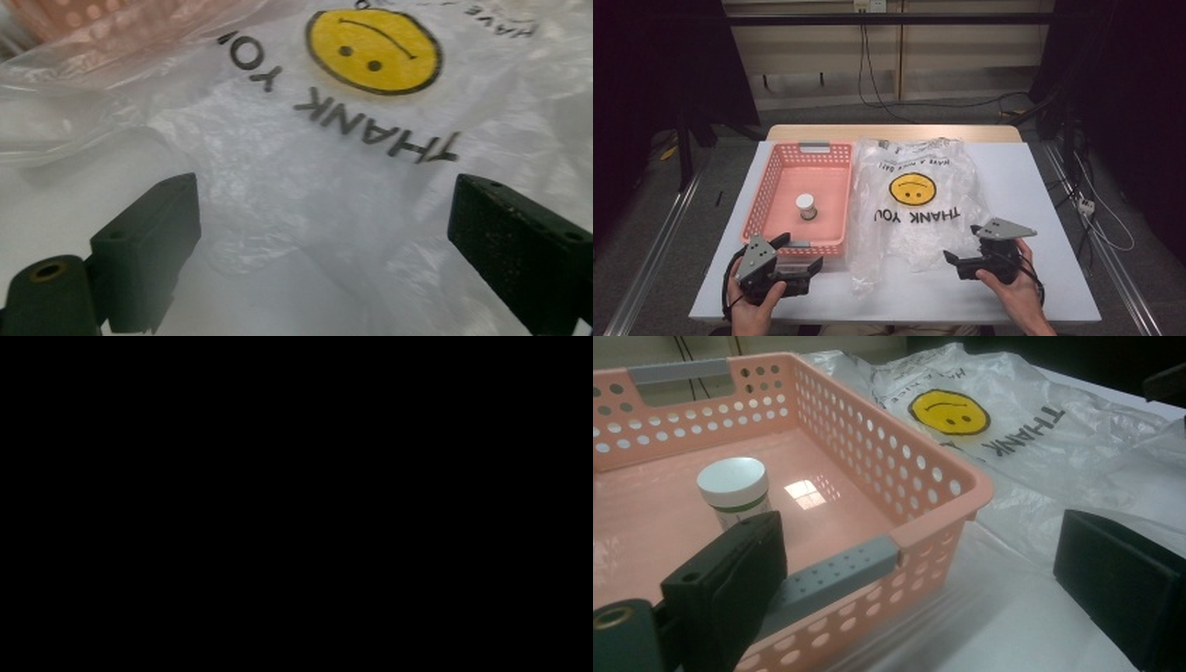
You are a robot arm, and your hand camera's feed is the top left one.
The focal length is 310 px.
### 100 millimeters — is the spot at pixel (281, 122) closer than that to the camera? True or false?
false

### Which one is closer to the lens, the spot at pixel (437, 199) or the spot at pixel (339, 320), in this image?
the spot at pixel (339, 320)

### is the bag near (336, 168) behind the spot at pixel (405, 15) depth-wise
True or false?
false

